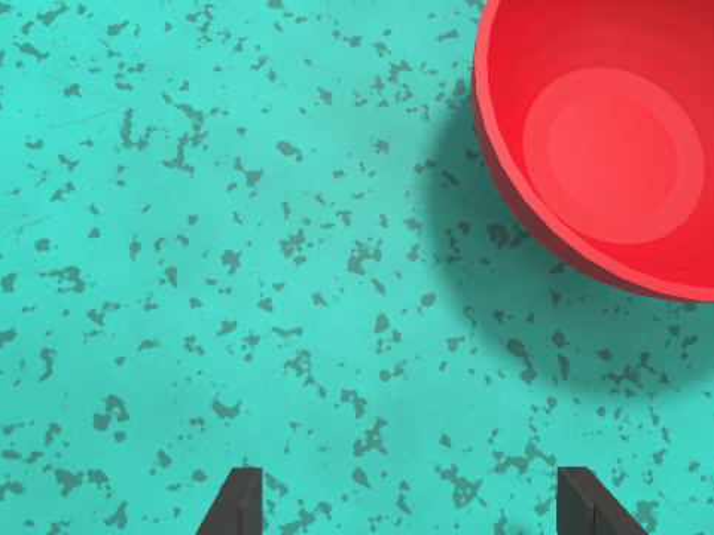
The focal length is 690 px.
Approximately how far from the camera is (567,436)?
0.613 ft

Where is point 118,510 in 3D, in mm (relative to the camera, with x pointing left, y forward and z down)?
(58, 171, 59)

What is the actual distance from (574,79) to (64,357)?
0.17 m

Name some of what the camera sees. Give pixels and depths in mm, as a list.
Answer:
- bowl (674, 138): 210 mm

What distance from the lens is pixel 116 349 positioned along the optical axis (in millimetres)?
181

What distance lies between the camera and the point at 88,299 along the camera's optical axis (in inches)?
7.22

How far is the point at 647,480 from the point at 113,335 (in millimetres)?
148

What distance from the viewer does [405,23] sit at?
21.5cm

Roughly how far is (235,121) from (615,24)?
0.12 metres

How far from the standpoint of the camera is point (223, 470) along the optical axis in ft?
0.58

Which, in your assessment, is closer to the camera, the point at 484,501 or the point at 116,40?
the point at 484,501

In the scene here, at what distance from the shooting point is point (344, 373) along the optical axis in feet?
0.61

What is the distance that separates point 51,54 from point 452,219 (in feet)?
0.41

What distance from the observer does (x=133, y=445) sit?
175 mm

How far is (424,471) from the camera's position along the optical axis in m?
0.18

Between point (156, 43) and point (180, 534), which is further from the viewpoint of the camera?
point (156, 43)

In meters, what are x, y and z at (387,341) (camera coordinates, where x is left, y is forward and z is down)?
(-0.008, 0.189, 0.020)
